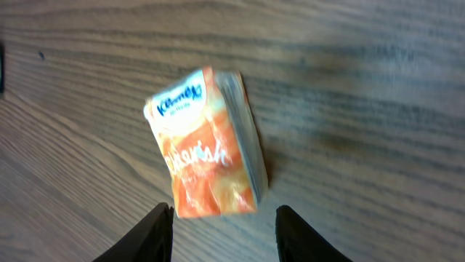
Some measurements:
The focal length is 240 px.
Relative to the jaws and in their own frame, the bag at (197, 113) is 0.6 inches to the left, 1.2 inches up and 1.5 inches forward.
